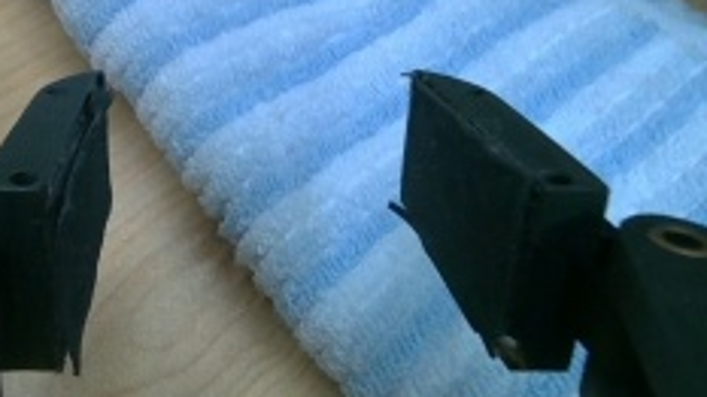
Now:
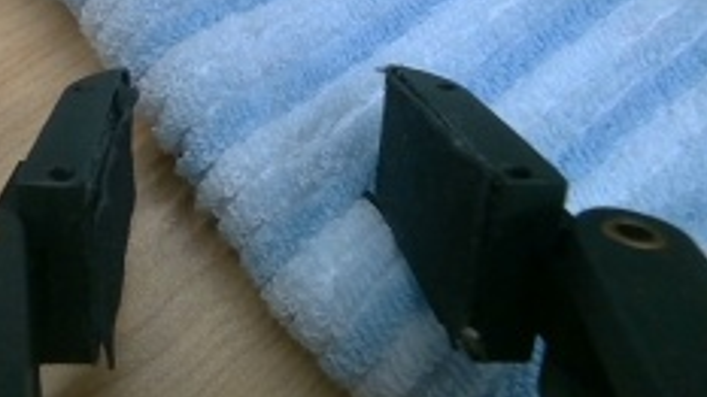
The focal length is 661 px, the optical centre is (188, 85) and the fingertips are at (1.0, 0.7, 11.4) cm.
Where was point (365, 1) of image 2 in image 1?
[368, 89]
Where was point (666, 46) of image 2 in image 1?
[620, 125]
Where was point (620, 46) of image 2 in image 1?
[583, 125]
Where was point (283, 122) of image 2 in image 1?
[303, 191]
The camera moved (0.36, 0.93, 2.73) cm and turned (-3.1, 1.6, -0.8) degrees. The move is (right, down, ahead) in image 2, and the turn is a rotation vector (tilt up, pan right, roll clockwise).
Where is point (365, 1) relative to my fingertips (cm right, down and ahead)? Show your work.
Same point in image 1: (368, 89)
Lens distortion: small
Corrected for the turn = (368, 89) rotated by (3.1, -1.6, 0.8) degrees = (349, 56)
Disparity in y = 56 − 1 = 55 px
Pixels from centre = 56 − 85 = -29 px
Depth = (focal length × move down − pixels from centre × move ahead) / disparity = (661 × 0.93 − (-29) × 2.73) / 55 = (614.73 − (-79.17)) / 55 = 693.9 / 55 = 12.6 cm
Right of the camera = (x − centre x) × depth / focal length = (365 − 188) × 12.6 / 661 = 3.4 cm
Down from the camera = (y − centre y) × depth / focal length = (1 − 85) × 12.6 / 661 = -1.6 cm
From the fingertips = (right, down, depth) − fingertips = (3.4, -1.6, 12.6) − (1.0, 0.7, 11.4) = (2.4, -2.3, 1.2) cm
Would closing now pinch that exact spot? no
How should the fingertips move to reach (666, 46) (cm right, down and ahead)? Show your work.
Same point in image 1: (620, 125)
Lens distortion: small
Corrected for the turn = (620, 125) rotated by (3.1, -1.6, 0.8) degrees = (593, 95)
Disparity in x = 593 − 666 = -73 px
Pixels from centre = 593 − 188 = 405 px
Depth = (focal length × move right − pixels from centre × move ahead) / disparity = (661 × 0.36 − 405 × 2.73) / (-73) = (237.96 − 1105.65) / (-73) = -867.69 / (-73) = 11.9 cm
Right of the camera = (x − centre x) × depth / focal length = (666 − 188) × 11.9 / 661 = 8.6 cm
Down from the camera = (y − centre y) × depth / focal length = (46 − 85) × 11.9 / 661 = -0.7 cm
From the fingertips = (right, down, depth) − fingertips = (8.6, -0.7, 11.9) − (1.0, 0.7, 11.4) = (7.6, -1.4, 0.5) cm
Would closing now pinch that exact spot? no
